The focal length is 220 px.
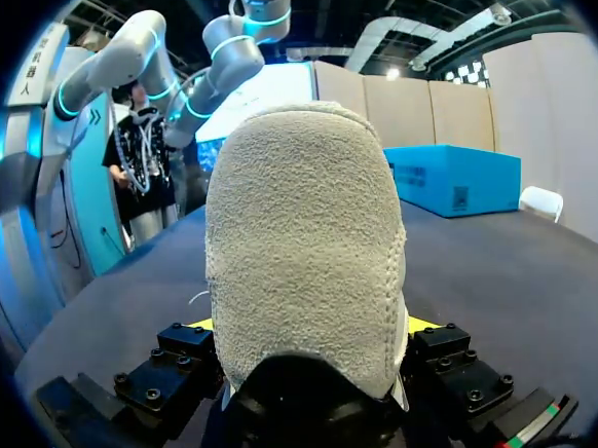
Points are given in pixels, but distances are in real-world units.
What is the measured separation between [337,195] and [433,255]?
22.3 cm

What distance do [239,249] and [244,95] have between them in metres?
1.96

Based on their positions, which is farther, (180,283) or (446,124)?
(446,124)

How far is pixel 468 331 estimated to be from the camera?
104 mm

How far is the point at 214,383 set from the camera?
68mm

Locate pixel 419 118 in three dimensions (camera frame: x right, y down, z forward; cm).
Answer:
(132.5, -121.1, 195.1)

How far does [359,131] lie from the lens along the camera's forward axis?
2.56 inches

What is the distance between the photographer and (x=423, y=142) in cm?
202.4

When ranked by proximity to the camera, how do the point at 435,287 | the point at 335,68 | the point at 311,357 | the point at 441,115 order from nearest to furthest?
the point at 311,357 → the point at 435,287 → the point at 335,68 → the point at 441,115

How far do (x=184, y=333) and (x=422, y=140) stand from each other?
8.567 feet

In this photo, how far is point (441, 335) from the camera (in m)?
0.06

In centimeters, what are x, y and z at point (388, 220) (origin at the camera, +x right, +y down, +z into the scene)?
(2.7, -0.1, 6.2)

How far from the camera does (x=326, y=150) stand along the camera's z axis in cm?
6.1

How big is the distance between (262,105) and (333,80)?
0.73 meters

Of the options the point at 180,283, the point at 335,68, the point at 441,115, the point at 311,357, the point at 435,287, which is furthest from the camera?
the point at 441,115

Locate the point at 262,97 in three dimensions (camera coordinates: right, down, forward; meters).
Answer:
(-0.329, -1.092, 1.619)

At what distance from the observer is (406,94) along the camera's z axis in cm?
189.7

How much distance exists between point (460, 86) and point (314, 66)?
1736 millimetres

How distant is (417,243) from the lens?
0.26 m

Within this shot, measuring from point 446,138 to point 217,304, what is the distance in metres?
2.71

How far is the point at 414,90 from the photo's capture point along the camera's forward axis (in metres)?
1.86

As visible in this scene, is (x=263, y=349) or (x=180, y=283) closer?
(x=263, y=349)
